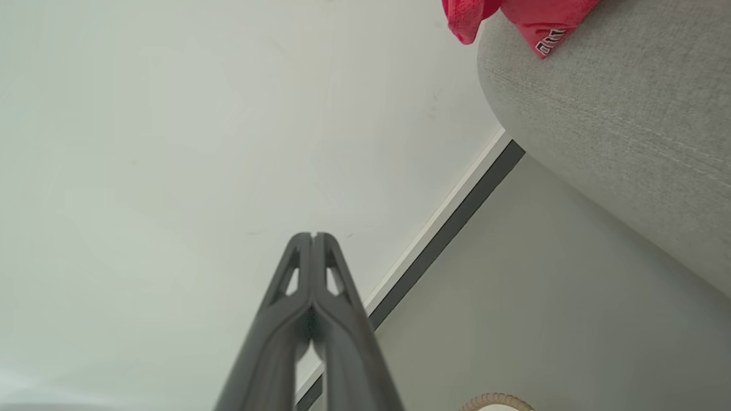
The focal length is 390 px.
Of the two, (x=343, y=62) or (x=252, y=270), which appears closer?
(x=343, y=62)

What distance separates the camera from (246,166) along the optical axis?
2.142ft

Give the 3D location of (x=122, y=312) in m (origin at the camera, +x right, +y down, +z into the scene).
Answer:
(-0.514, 0.226, 0.747)

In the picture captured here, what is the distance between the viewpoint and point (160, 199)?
2.127ft

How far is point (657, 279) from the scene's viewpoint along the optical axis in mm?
495

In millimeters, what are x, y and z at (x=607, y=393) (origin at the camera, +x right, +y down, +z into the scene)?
(291, 227, 485)

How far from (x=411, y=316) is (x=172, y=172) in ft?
1.84

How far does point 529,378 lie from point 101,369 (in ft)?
2.93

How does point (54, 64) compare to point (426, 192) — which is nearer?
point (54, 64)

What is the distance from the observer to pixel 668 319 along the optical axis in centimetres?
46.8

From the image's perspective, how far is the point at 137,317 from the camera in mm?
760

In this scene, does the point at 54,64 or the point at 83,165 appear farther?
the point at 83,165

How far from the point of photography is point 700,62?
19.5cm

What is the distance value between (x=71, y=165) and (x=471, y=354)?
74.8 centimetres

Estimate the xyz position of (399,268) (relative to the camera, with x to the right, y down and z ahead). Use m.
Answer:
(0.068, 0.131, 0.819)

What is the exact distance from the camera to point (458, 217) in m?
0.79

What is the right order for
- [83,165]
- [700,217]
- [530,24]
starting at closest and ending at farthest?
[700,217] → [530,24] → [83,165]

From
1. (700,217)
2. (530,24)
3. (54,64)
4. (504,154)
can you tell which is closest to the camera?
(700,217)

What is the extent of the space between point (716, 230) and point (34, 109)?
2.555ft

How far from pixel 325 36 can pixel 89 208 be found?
1.650ft

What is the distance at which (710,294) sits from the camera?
44.5 cm

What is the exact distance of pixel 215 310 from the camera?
79.1 cm

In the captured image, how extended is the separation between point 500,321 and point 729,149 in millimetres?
519
